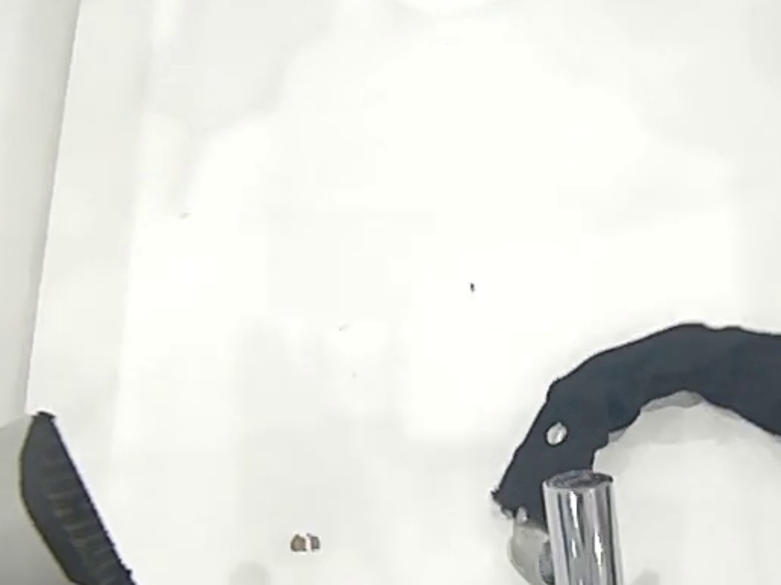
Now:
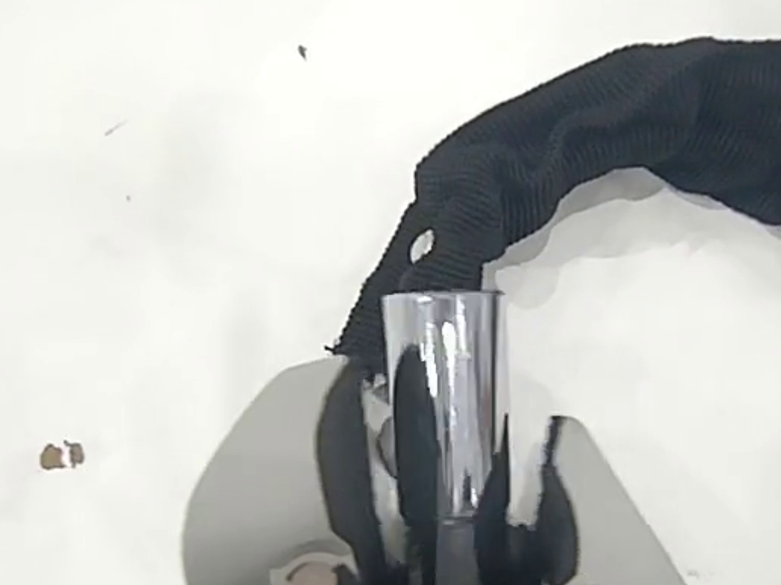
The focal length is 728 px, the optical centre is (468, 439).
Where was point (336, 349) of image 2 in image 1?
[493, 492]
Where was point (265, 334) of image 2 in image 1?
[445, 476]
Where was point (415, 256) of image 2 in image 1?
[551, 440]
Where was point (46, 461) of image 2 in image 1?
[294, 546]
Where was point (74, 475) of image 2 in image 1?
[314, 556]
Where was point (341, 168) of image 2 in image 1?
[496, 369]
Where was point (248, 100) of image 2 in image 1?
[436, 316]
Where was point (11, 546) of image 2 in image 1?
out of view
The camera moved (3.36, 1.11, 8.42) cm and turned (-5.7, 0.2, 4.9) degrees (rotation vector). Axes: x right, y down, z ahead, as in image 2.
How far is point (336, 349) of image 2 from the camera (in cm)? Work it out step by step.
Match in image 1: (493, 492)
Lens distortion: small
Corrected for the turn = (493, 492) rotated by (5.7, -0.2, -4.9) degrees = (492, 417)
Parallax in x = 492 - 336 = 156 px
Pixels from centre = 492 - 468 = 24 px
Depth = (focal length * move right - pixels from centre * move ahead) / parallax = (728 * 3.36 - 24 * 8.42) / 156 = (2446.08 - 202.08) / 156 = 2244 / 156 = 14.4 cm
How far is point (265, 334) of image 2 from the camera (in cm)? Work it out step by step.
Match in image 1: (445, 476)
Lens distortion: small
Corrected for the turn = (445, 476) rotated by (5.7, -0.2, -4.9) degrees = (443, 406)
Parallax in x = 443 - 265 = 178 px
Pixels from centre = 443 - 468 = -25 px
Depth = (focal length * move right - pixels from centre * move ahead) / parallax = (728 * 3.36 - (-25) * 8.42) / 178 = (2446.08 - (-210.5)) / 178 = 2656.58 / 178 = 14.9 cm
